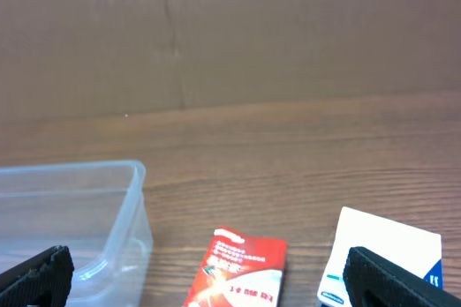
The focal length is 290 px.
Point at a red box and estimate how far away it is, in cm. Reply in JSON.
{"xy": [237, 283], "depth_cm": 23.6}
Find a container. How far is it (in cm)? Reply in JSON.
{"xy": [3, 213], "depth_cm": 33.5}
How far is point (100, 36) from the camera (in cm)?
55.3
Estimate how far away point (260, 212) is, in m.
0.342
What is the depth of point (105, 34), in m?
0.550
